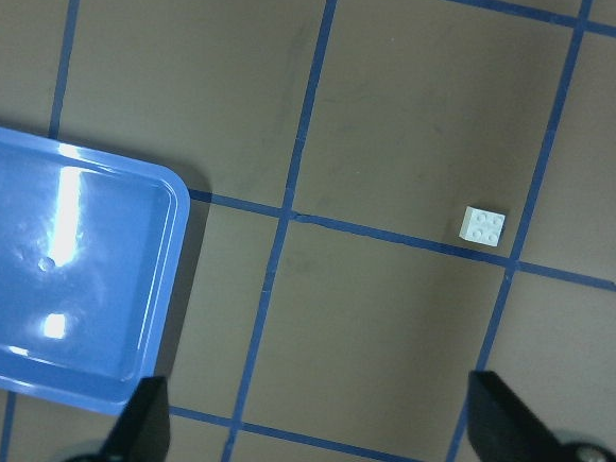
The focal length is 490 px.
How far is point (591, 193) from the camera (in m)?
0.49
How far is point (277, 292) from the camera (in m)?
0.51
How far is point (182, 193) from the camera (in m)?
0.47
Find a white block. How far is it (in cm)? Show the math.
Pixel: (482, 225)
Endpoints: (463, 222), (500, 231)
Span in the image = √((500 − 463)² + (231 − 222)²) = 38 px
Actual span ≈ 3.6 cm
Distance = focal length × actual span / span in the image = 490 × 3.6 / 38 = 46.4 cm
